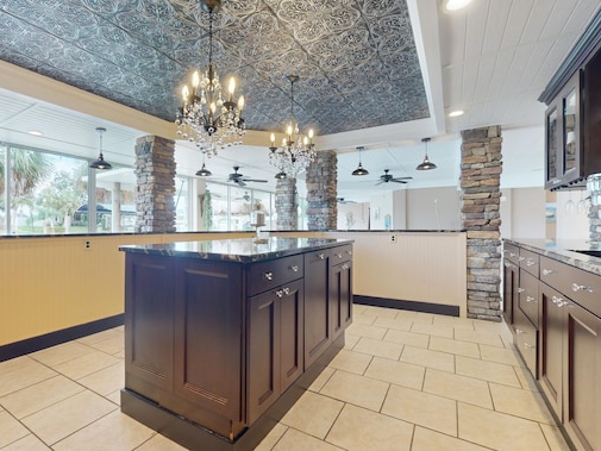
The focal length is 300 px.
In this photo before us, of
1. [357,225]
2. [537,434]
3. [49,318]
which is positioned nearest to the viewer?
[537,434]

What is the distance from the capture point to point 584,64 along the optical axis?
6.88 feet

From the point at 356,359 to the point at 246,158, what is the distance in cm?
420

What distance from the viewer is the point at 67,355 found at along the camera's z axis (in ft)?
7.99

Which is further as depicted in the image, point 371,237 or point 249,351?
point 371,237

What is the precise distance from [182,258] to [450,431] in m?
1.70

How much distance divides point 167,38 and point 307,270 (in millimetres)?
2007

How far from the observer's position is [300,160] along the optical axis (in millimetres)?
3251

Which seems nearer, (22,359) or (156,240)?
(22,359)

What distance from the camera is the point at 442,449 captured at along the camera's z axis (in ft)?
5.01

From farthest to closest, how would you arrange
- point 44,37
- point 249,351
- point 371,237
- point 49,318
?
point 371,237, point 49,318, point 44,37, point 249,351

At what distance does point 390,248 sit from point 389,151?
7.32 feet

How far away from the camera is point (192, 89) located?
2046 mm

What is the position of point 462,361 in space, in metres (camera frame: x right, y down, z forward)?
(1.31, 1.10, 2.54)

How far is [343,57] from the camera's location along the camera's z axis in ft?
8.30

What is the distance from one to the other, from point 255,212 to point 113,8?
63.8 inches

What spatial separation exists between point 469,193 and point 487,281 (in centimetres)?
106

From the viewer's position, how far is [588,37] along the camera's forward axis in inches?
78.1

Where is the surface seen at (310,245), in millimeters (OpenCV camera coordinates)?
(57, 134, 2017)

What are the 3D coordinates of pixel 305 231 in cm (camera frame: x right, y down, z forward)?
(6, 9, 450)

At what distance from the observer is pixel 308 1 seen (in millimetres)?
1898

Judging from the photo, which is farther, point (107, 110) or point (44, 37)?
point (107, 110)

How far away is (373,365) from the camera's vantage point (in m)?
2.42
